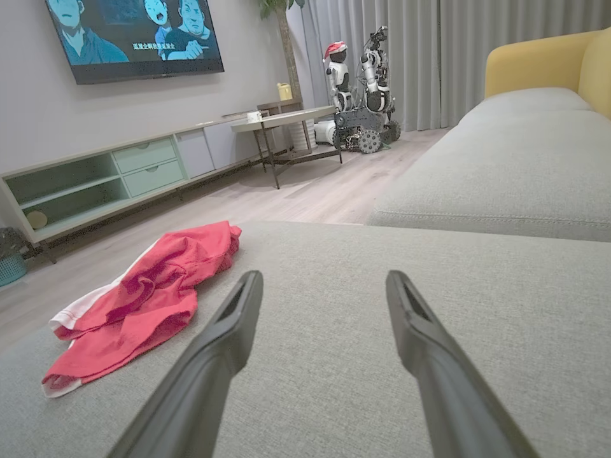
farther of the TV cabinet at x=104, y=172 and the surface at x=493, y=72 ... the surface at x=493, y=72
camera-to-garment at x=145, y=299 distance ... 0.36 meters
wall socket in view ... N
